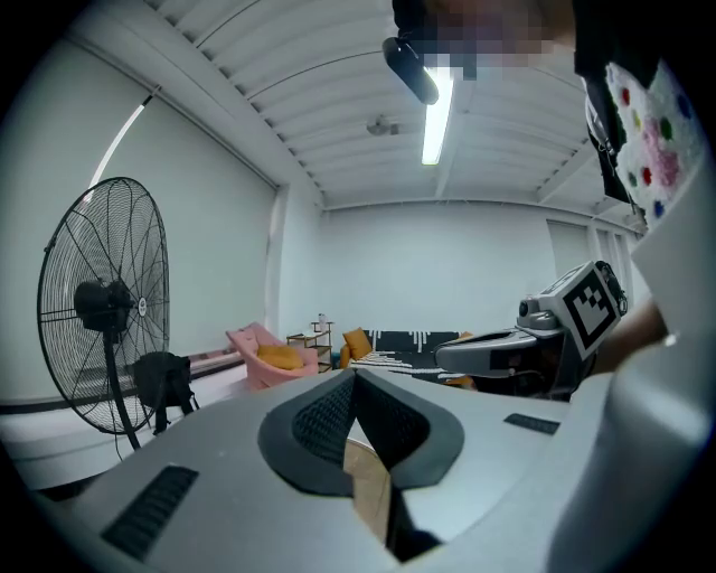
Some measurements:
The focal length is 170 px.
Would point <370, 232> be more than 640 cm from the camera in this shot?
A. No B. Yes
A. No
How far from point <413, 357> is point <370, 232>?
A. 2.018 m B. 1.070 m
A. 2.018 m
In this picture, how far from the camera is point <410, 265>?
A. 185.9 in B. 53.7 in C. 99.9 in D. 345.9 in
C. 99.9 in
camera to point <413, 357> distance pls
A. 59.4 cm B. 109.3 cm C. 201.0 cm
C. 201.0 cm
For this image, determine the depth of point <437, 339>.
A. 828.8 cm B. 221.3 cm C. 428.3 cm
B. 221.3 cm
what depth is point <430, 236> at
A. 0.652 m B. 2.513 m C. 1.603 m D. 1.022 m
B. 2.513 m
